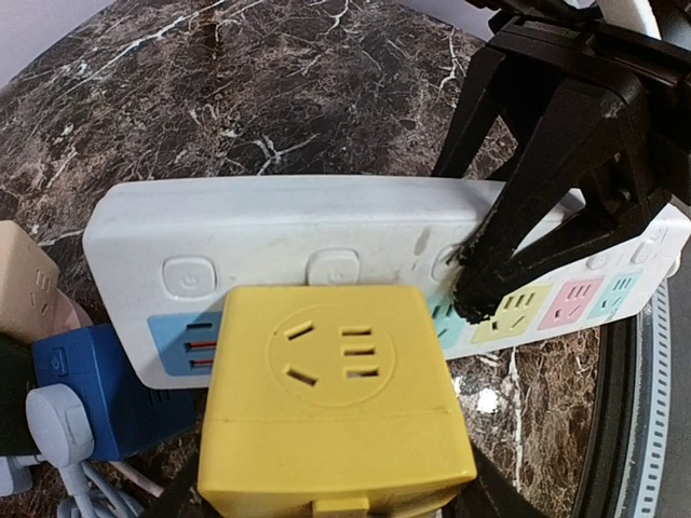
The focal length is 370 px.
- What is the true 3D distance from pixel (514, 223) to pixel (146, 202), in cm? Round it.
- Somewhere around 11 cm.
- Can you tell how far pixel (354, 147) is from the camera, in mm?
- Close to 314 mm.
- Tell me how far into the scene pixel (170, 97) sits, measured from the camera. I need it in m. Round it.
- 0.31 m from the camera.
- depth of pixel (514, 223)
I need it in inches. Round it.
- Approximately 4 in.
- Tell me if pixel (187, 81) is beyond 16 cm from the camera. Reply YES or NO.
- YES
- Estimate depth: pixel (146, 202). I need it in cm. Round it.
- It's roughly 9 cm from the lens.
